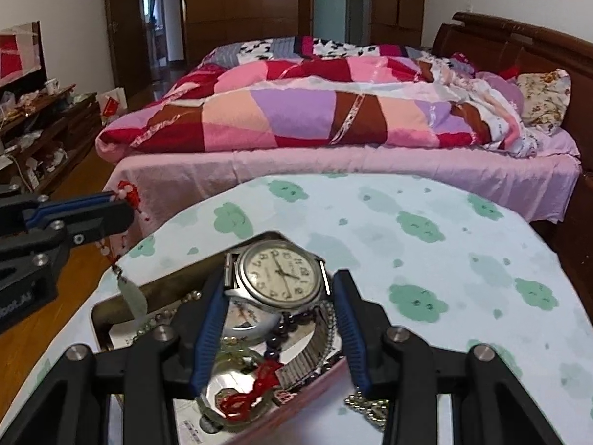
how wide would u say the wristwatch @ (277, 276) is
Options: 18 cm | 4 cm | 9 cm
-> 4 cm
Depth estimate for the wristwatch @ (277, 276), please.
Options: 3 cm | 8 cm | 5 cm | 11 cm
-> 11 cm
